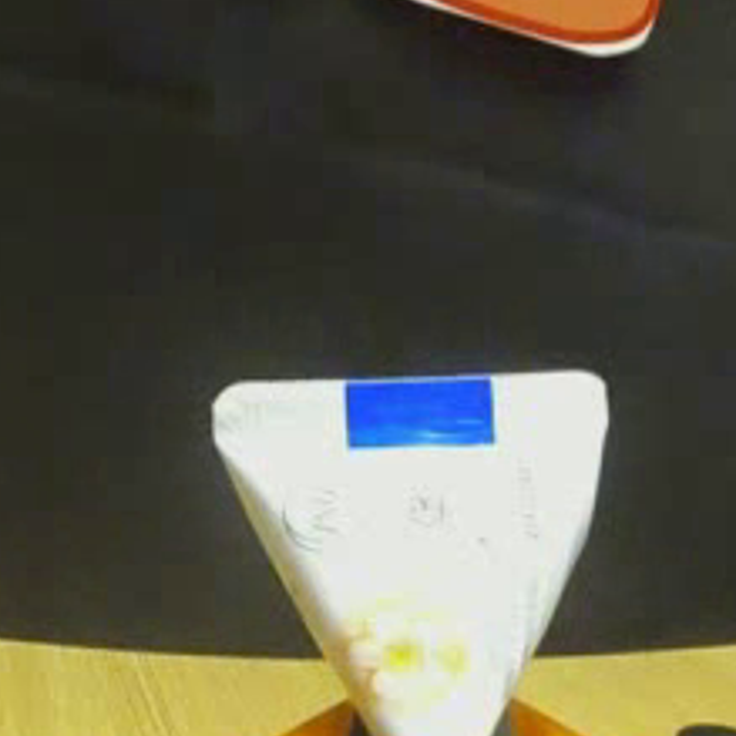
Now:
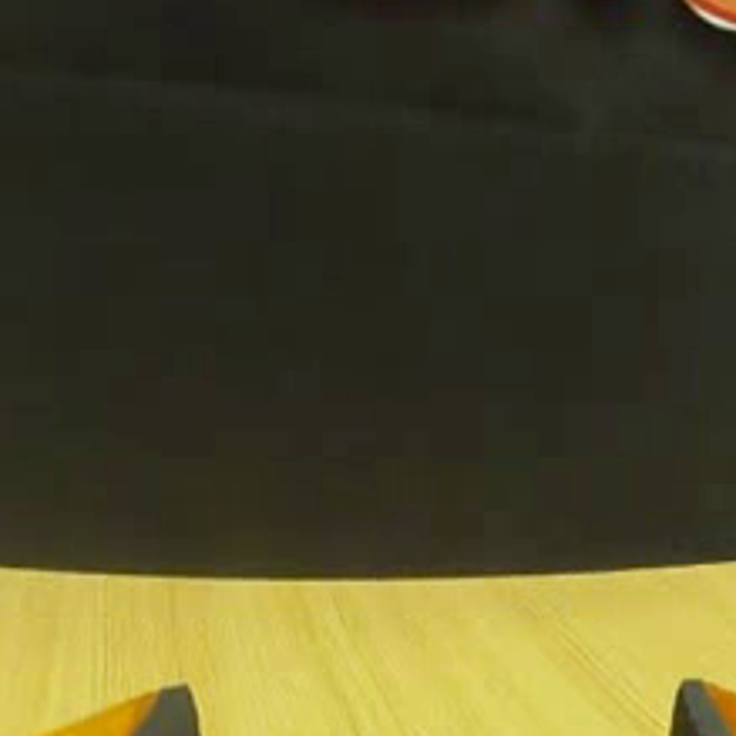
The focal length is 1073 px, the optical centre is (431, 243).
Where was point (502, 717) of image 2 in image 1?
out of view
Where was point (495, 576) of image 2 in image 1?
[82, 649]
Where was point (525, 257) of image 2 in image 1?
[118, 264]
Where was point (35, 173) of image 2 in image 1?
out of view
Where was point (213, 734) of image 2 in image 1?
out of view
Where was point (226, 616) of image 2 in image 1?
out of view
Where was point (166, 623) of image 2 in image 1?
out of view
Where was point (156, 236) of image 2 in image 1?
out of view
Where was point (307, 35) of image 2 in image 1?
out of view
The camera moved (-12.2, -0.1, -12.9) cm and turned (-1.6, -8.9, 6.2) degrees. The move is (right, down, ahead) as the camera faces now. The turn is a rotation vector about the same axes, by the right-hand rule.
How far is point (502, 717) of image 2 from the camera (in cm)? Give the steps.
In image 1: out of view, so can't triangulate
Estimated depth ~ 50.7 cm
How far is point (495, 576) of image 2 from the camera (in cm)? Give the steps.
In image 1: (82, 649)
Lens distortion: too large to triangulate
Estimated depth ~ 68.5 cm
